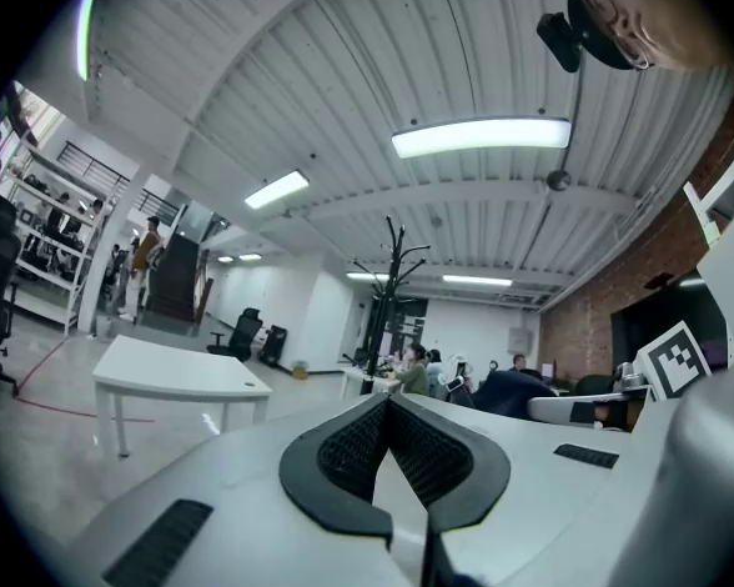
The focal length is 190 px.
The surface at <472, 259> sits 124 in from the camera.
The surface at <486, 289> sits 143 in from the camera.
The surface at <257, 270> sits 208 in from the camera.
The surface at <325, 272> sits 170 in from the camera.
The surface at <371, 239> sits 138 in from the camera.
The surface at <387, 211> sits 102 in from the camera.
